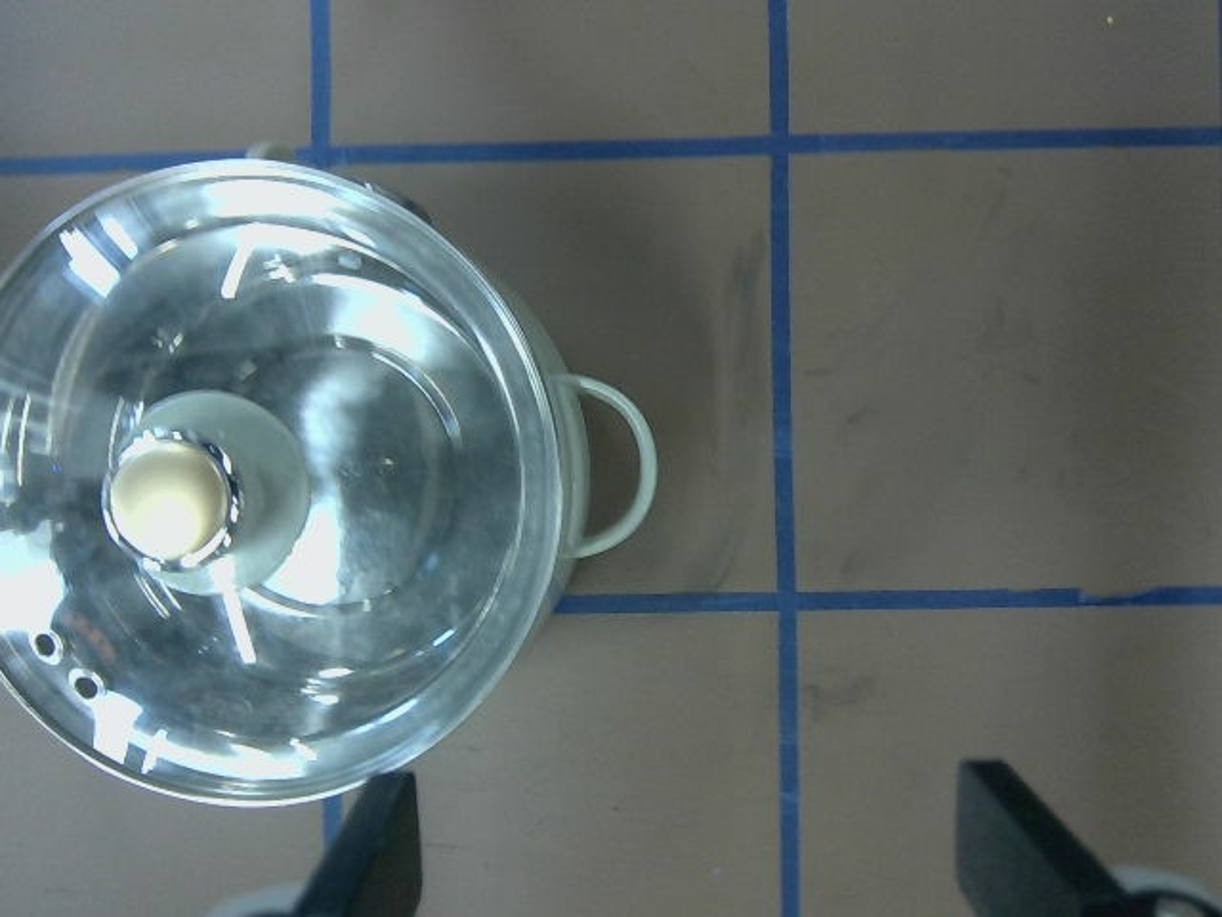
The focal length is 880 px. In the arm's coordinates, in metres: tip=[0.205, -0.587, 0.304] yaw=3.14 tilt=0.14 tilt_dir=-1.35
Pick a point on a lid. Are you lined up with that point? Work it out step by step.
Lid: pixel (281, 501)
Where the gripper would land: (660, 595)
Offset right in the picture: about -0.128 m
Offset up in the picture: about 0.053 m
Picture right, in the arm's axes = (cos(yaw), sin(yaw)) = (cos(3.14), sin(3.14)) = (-1.000, 0.002)
Picture up, in the arm's axes = (-sin(yaw), cos(yaw)) = (-0.002, -1.000)
Move = offset right * picture right + offset up * picture up = -0.128 * (-1.000, 0.002) + 0.053 * (-0.002, -1.000) = (0.128, -0.053) m
Target = tip + move = (0.205, -0.587) + (0.128, -0.053) = (0.333, -0.640) m
Length of the move = sqrt(0.128^2 + (-0.053)^2) = 0.139 m
Lined up (within 0.02 m)? 0.139 >= 0.02, so no
